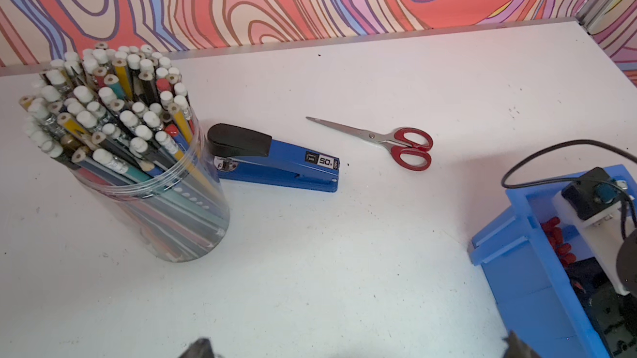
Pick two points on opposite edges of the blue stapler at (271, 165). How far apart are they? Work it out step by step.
Actual size ≈ 5.3 cm
Endpoints: (269, 184), (274, 139)
Size in the image = √((274 - 269)² + (184 - 139)²) = 45 px
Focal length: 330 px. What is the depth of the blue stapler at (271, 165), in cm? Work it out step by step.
Distance = focal length × actual size / size in the image = 330 × 5.3 / 45 = 38.9 cm
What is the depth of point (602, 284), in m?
0.287
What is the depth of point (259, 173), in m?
0.382
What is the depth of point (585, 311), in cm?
27.9
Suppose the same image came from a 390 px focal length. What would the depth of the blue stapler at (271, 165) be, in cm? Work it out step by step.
Distance = focal length × actual size / size in the image = 390 × 5.3 / 45 = 45.9 cm
